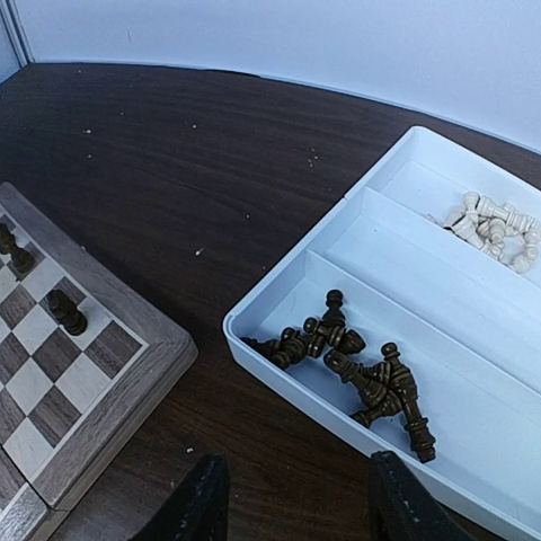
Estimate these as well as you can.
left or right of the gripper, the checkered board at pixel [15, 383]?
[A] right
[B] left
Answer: B
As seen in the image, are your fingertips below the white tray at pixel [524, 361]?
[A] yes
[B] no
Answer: A
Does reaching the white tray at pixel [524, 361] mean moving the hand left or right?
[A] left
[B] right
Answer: B
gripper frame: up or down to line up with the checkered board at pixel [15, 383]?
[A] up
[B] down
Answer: B
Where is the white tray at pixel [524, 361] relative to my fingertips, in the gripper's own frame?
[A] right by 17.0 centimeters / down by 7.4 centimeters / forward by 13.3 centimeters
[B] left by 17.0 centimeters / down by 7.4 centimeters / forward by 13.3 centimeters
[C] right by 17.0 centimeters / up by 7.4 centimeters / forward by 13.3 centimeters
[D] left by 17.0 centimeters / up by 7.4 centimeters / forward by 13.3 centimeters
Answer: A
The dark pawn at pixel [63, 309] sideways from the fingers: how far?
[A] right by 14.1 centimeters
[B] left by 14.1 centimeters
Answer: B
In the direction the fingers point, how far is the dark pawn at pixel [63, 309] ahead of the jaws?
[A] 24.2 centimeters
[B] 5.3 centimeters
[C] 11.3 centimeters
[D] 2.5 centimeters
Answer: C
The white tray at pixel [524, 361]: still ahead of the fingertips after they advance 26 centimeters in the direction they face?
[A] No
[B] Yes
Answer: A
